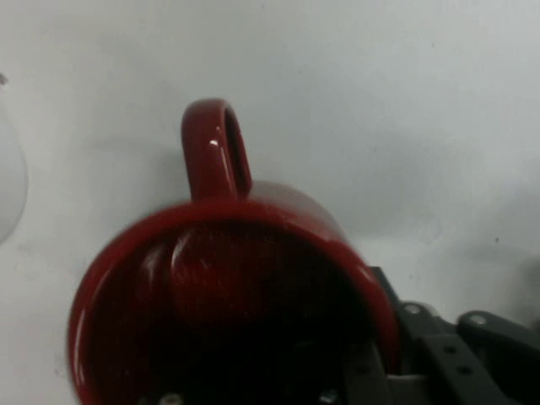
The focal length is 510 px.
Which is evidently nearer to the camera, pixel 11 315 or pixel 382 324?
pixel 382 324

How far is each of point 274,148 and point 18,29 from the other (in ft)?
0.46

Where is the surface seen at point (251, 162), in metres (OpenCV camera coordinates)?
(-0.009, -0.019, 0.246)

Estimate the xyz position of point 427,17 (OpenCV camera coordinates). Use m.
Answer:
(0.071, -0.084, 0.233)

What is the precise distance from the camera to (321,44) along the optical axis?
239mm

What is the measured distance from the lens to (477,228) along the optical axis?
0.24 m

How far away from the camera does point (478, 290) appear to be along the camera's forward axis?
239 mm

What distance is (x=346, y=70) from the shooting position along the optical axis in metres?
0.24

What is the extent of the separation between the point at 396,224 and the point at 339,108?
0.201 ft

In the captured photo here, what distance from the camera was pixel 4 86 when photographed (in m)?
0.26

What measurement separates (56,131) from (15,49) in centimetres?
4.6

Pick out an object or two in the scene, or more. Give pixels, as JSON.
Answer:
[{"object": "red mug", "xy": [229, 294]}]

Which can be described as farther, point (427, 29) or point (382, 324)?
point (427, 29)

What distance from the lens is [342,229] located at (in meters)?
0.24

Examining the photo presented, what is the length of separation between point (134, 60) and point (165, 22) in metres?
0.02

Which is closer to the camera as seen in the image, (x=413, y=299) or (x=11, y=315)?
(x=413, y=299)

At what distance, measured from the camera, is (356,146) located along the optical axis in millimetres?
240

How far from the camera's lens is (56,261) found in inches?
10.32
